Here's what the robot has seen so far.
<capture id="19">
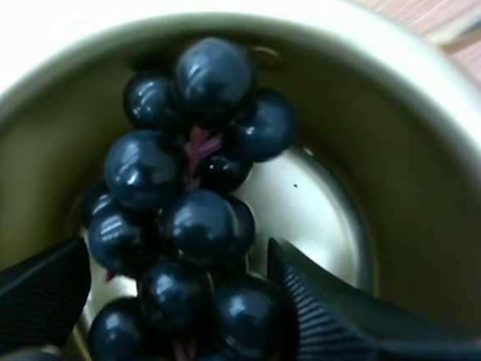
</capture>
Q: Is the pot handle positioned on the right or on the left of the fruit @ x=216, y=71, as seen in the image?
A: Right.
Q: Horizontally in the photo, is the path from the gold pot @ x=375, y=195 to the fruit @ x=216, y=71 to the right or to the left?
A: Left.
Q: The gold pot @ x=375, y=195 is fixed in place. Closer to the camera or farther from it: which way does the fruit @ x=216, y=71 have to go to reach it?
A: Farther.
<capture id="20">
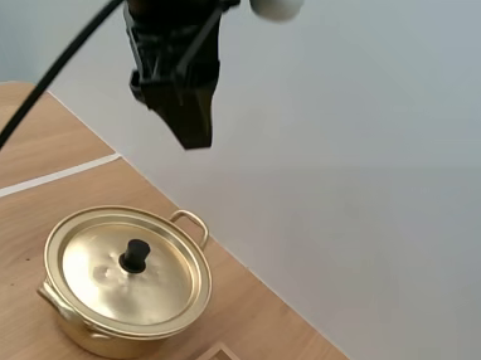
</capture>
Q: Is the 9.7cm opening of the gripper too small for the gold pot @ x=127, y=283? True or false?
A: True.
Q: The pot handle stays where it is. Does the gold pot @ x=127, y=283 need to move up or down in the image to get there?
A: Up.
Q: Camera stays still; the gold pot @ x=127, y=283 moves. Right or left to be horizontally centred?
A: Right.
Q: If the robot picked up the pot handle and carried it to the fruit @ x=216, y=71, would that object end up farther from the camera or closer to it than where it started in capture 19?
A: Closer.
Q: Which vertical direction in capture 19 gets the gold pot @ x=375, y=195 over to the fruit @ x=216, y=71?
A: Up.
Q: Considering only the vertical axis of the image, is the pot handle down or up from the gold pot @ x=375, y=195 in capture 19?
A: Up.
